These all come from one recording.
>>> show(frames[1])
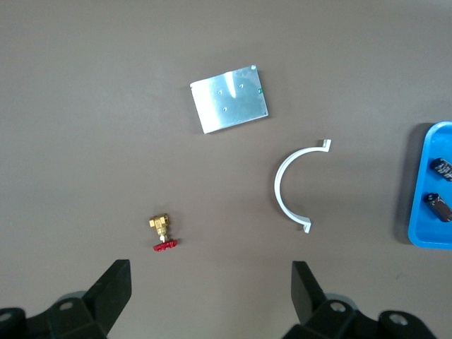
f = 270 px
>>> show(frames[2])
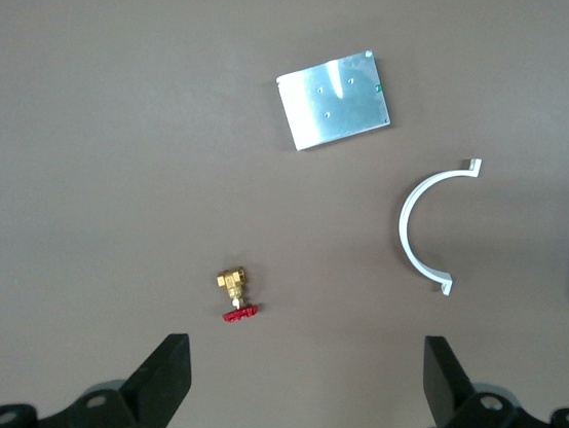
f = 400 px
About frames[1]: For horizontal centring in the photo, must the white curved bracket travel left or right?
Left
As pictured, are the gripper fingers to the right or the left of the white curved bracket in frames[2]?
Left
